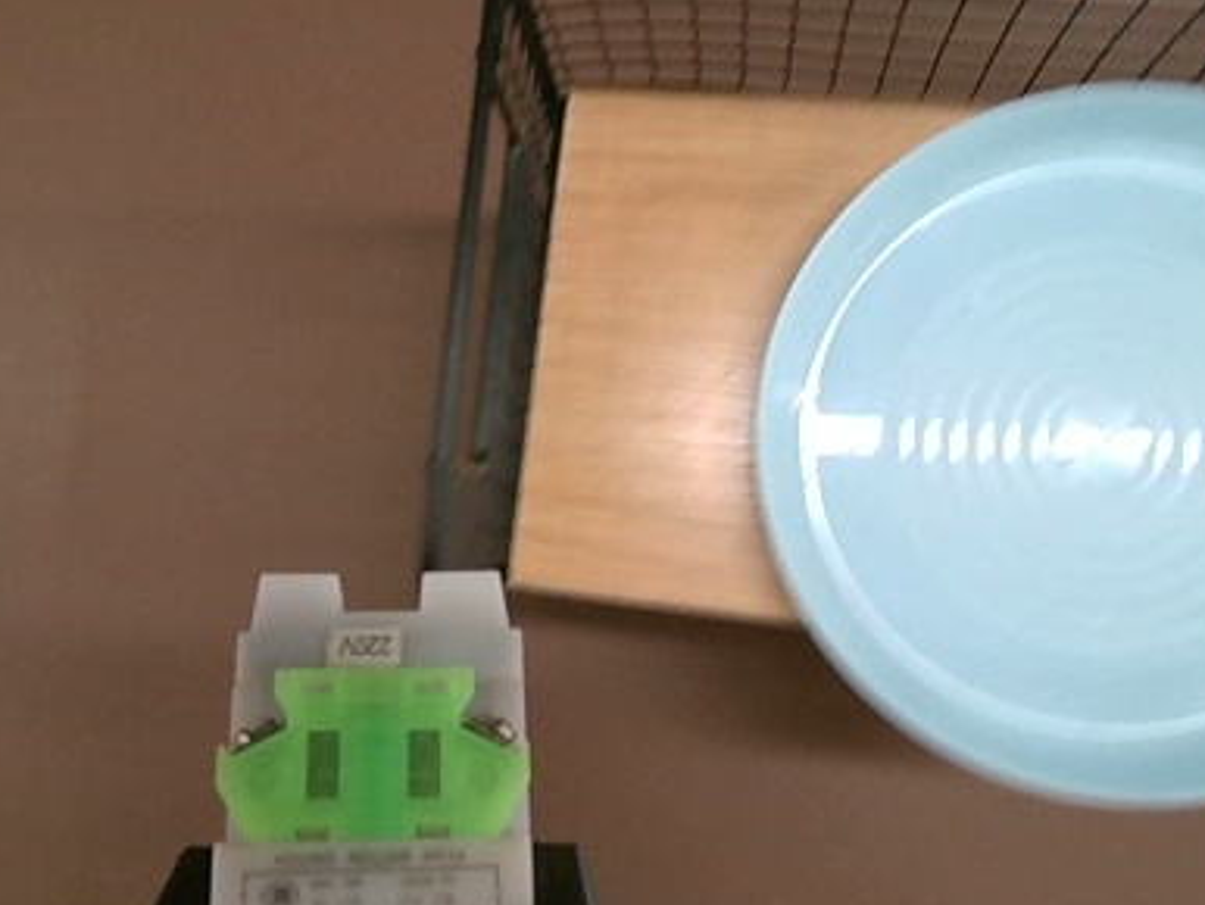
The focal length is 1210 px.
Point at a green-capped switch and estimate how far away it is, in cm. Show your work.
Position in the image: (376, 756)
Opposite edges: (220, 755), (529, 755)
Apparent size = 529 - 220 = 309 px
Actual size ~ 3.6 cm
Depth = focal length * actual size / apparent size = 1210 * 3.6 / 309 = 14.1 cm
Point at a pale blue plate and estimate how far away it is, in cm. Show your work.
Position in the image: (1106, 404)
Opposite edges: (1101, 88), (1101, 800)
Apparent size = 800 - 88 = 712 px
Actual size ~ 18.2 cm
Depth = focal length * actual size / apparent size = 1210 * 18.2 / 712 = 30.9 cm
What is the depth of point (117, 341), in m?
0.557
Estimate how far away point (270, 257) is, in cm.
54.6
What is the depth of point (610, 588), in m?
0.346
